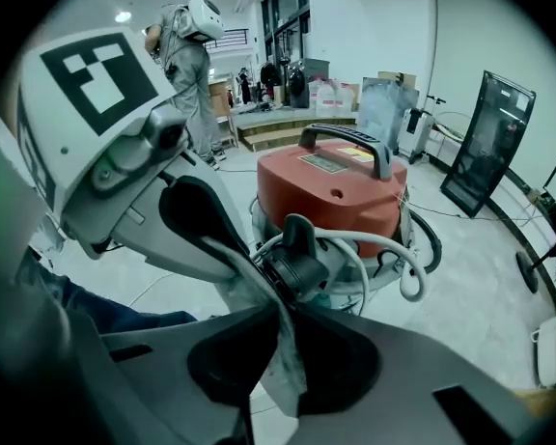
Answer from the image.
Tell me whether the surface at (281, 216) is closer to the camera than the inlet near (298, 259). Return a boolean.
False
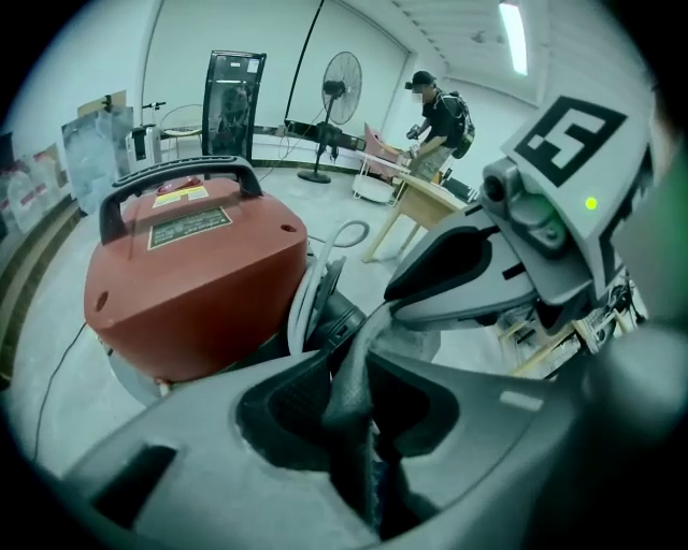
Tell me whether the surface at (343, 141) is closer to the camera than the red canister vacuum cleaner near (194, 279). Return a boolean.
False
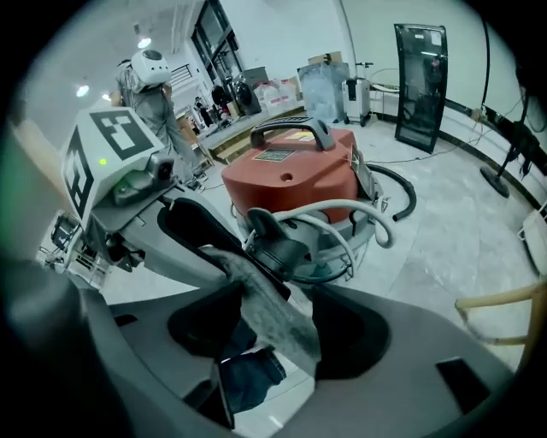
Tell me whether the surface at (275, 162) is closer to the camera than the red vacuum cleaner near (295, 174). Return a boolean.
False
